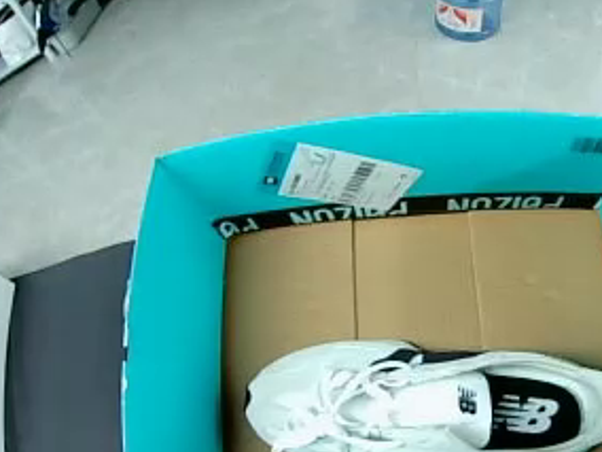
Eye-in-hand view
Give the depth of the spot at (590, 136) relative to the camera. Approximately 11.5 inches.
Give the depth of the spot at (299, 421) relative to the camera. Approximately 11.8 inches.
Give the depth of the spot at (130, 109) relative to the camera. Approximately 78.9 inches.
Give the depth of the spot at (399, 321) relative to the camera. Approximately 15.4 inches.
Give the depth of the spot at (232, 96) relative to the camera. Approximately 70.8 inches.
